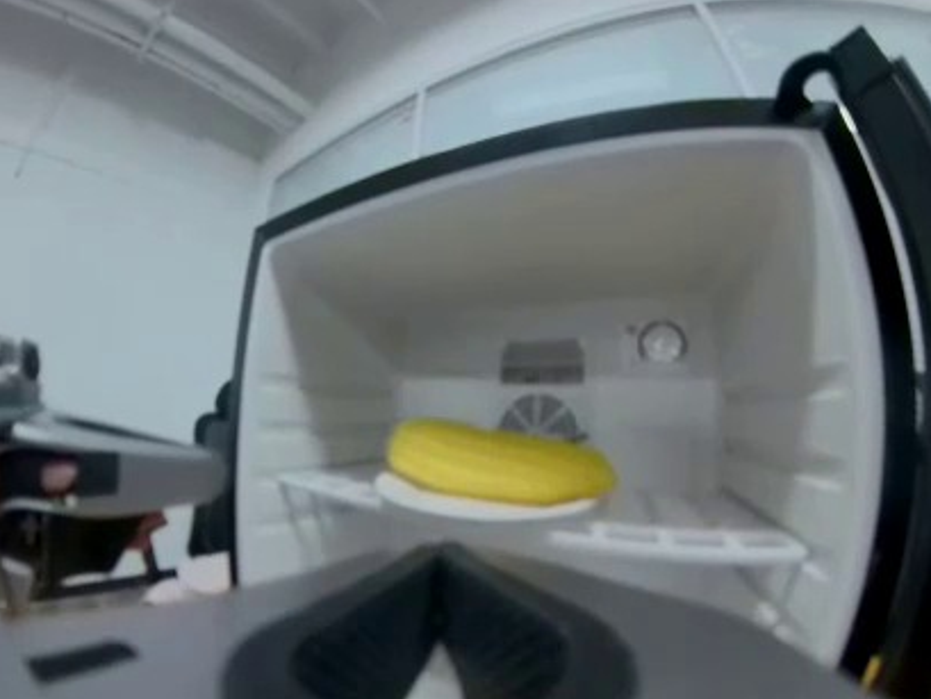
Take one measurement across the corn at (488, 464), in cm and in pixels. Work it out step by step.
Actual size ~ 14.1 cm
Endpoints: (390, 448), (612, 485)
Apparent size = sqrt((612 - 390)**2 + (485 - 448)**2) = 225 px
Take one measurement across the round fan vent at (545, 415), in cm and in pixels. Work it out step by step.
Actual size ~ 6.7 cm
Endpoints: (508, 409), (576, 420)
Apparent size = sqrt((576 - 508)**2 + (420 - 409)**2) = 69 px
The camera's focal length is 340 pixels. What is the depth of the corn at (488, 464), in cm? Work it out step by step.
Depth = focal length * actual size / apparent size = 340 * 14.1 / 225 = 21.3 cm
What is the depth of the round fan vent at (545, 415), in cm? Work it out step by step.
Depth = focal length * actual size / apparent size = 340 * 6.7 / 69 = 33.0 cm
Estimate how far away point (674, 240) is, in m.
0.187
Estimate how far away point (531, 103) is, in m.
0.894
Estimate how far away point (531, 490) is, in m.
0.176
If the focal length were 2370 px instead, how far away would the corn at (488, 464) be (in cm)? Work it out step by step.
Depth = focal length * actual size / apparent size = 2370 * 14.1 / 225 = 148.5 cm
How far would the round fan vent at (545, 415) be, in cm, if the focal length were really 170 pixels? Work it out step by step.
Depth = focal length * actual size / apparent size = 170 * 6.7 / 69 = 16.5 cm
